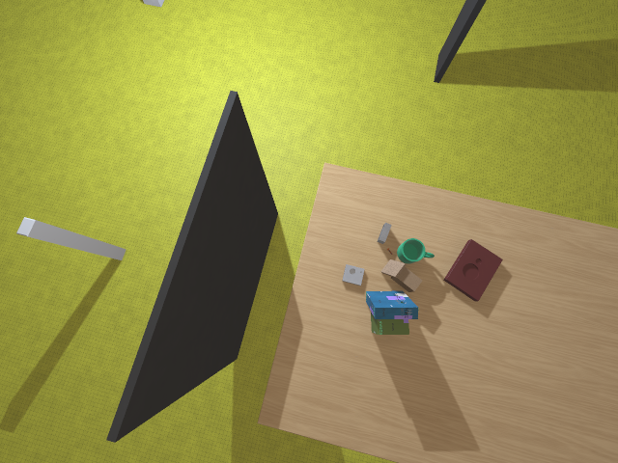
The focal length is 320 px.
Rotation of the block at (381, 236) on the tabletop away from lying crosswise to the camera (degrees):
67°
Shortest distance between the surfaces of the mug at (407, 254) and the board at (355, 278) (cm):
12.0cm
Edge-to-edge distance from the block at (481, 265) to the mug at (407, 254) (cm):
7.2cm
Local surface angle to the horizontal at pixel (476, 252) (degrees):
0°
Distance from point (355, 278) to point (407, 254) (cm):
19.1cm
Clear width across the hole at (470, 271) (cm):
5.2cm
